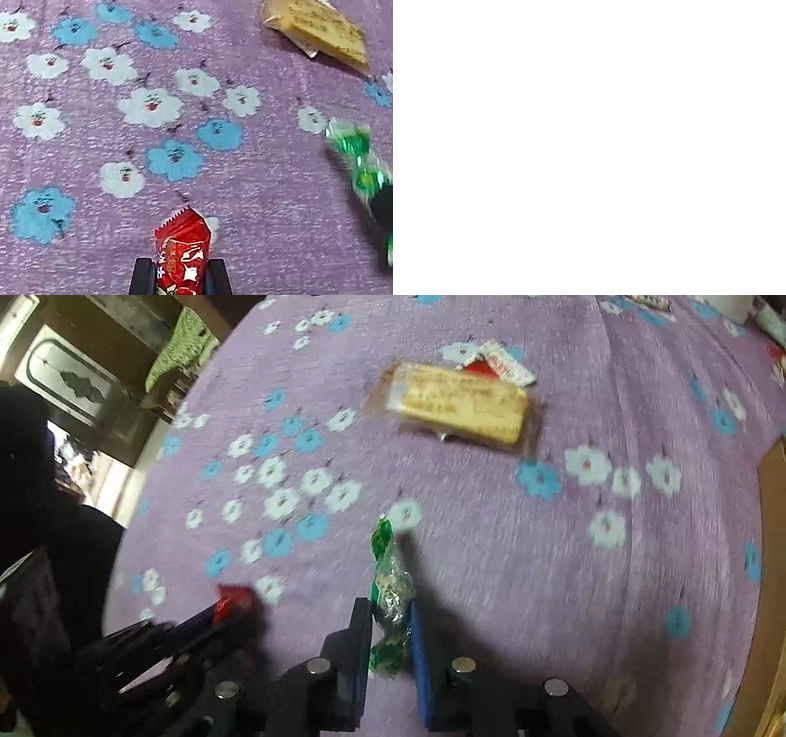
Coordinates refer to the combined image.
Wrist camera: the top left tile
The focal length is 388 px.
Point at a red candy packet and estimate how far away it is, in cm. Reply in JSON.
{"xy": [182, 270], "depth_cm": 11.0}
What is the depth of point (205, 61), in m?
0.191
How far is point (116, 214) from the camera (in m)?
0.139
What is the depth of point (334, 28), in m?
0.215
